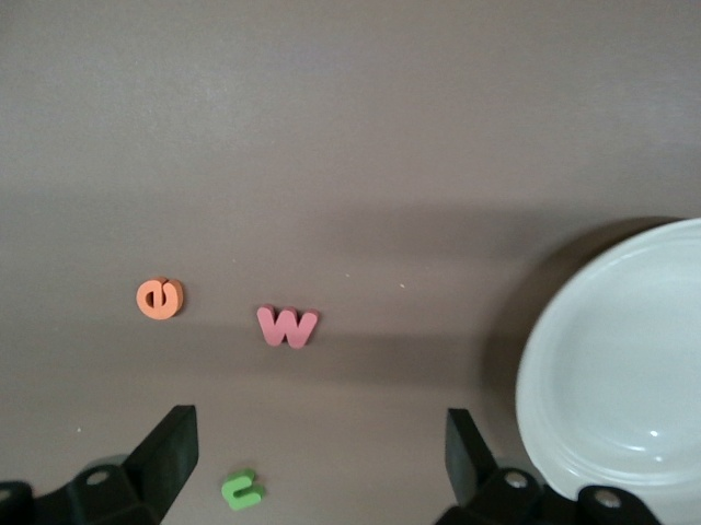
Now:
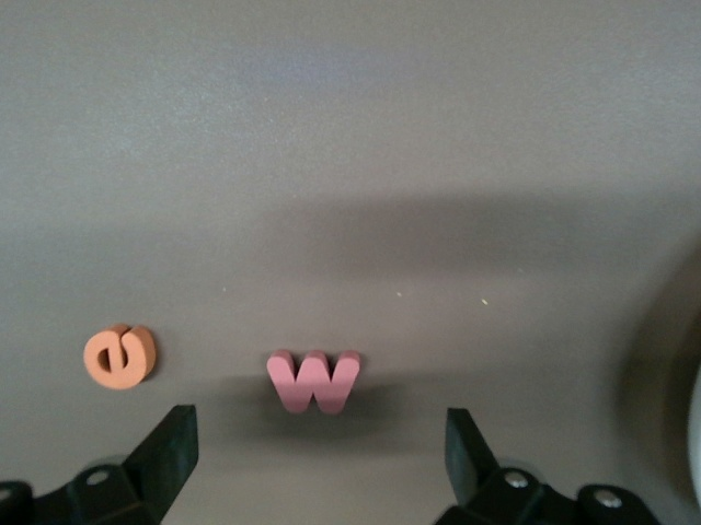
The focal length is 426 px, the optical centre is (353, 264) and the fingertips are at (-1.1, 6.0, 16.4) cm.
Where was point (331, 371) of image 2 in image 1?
[298, 321]
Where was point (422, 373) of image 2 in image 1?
[357, 329]
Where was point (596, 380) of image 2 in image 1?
[466, 349]
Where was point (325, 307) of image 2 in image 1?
[299, 279]
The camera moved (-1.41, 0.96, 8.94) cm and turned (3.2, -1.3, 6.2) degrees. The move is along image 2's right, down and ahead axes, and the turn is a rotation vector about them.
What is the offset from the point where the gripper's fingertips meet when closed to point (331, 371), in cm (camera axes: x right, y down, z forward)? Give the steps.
Match in image 1: (298, 321)
Lens distortion: small
Without the rotation = (298, 321) rotated by (-3.2, 1.3, -6.2) degrees = (315, 350)
Disparity in y = 350 - 371 = -21 px
Pixels from centre = 350 - 264 = 86 px
Depth = (focal length × move down - pixels from centre × move ahead) / disparity = (426 × 0.96 - 86 × 8.94) / (-21) = (408.96 - 768.84) / (-21) = -359.88 / (-21) = 17.1 cm
Right of the camera = (x - centre x) × depth / focal length = (331 - 353) × 17.1 / 426 = -0.9 cm
Down from the camera = (y - centre y) × depth / focal length = (371 - 264) × 17.1 / 426 = 4.3 cm
From the fingertips = (right, down, depth) - fingertips = (-0.9, 4.3, 17.1) - (-1.1, 6.0, 16.4) = (0.2, -1.7, 0.7) cm
Would the fingertips close on that exact spot? maybe
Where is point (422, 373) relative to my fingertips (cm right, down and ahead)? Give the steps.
Match in image 1: (357, 329)
Lens distortion: small
Without the rotation = (357, 329) rotated by (-3.2, 1.3, -6.2) degrees = (375, 352)
Disparity in x = 375 - 422 = -47 px
Pixels from centre = 375 - 353 = 22 px
Depth = (focal length × move right - pixels from centre × move ahead) / disparity = (426 × (-1.41) - 22 × 8.94) / (-47) = (-600.66 - 196.68) / (-47) = -797.34 / (-47) = 17.0 cm
Right of the camera = (x - centre x) × depth / focal length = (422 - 353) × 17.0 / 426 = 2.8 cm
Down from the camera = (y - centre y) × depth / focal length = (373 - 264) × 17.0 / 426 = 4.3 cm
From the fingertips = (right, down, depth) - fingertips = (2.8, 4.3, 17.0) - (-1.1, 6.0, 16.4) = (3.9, -1.7, 0.6) cm
Would the fingertips close on that exact spot? maybe
